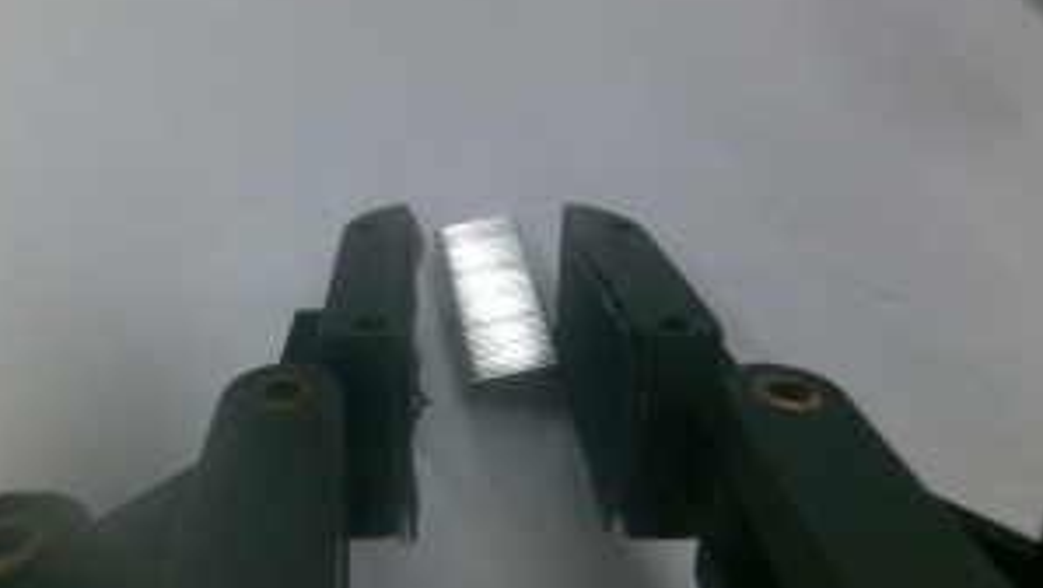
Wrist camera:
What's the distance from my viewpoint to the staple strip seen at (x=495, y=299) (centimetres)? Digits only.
9.6

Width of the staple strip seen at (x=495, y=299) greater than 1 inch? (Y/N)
N.

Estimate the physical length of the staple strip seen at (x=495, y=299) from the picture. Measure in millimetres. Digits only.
21

